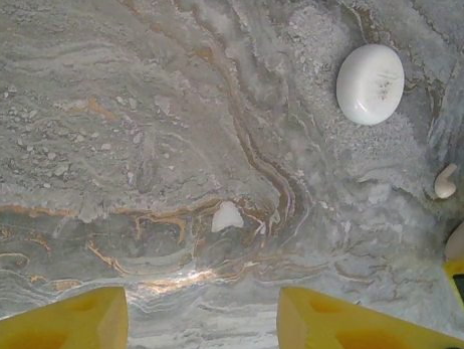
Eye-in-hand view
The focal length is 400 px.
**width of the white disc located at (371, 73)? Tell me briefly.**
Looks like 4.3 centimetres.

**Give me the depth of the white disc located at (371, 73). Answer in a sentence.**
It's 23.4 centimetres away.

